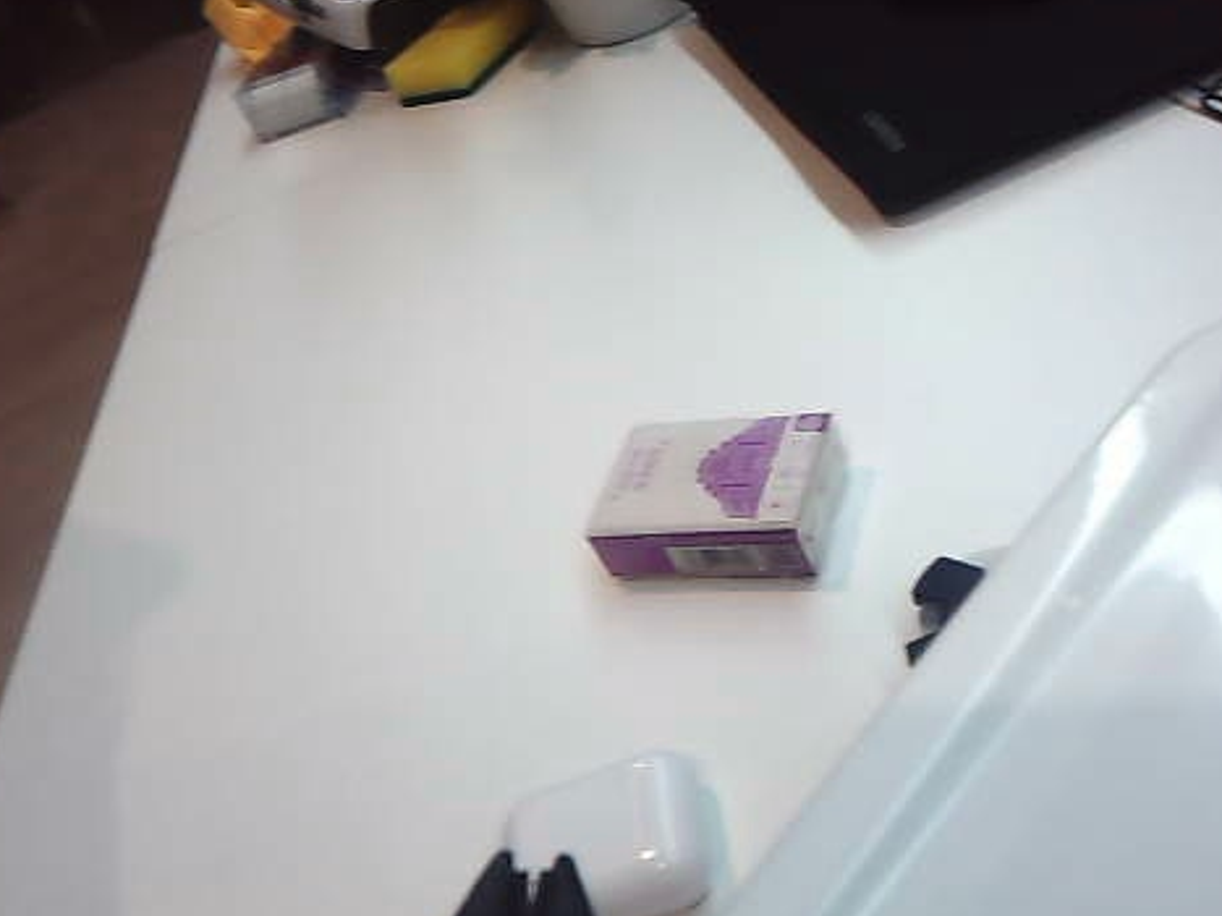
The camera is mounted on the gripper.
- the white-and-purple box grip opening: 5 cm
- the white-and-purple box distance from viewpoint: 38 cm
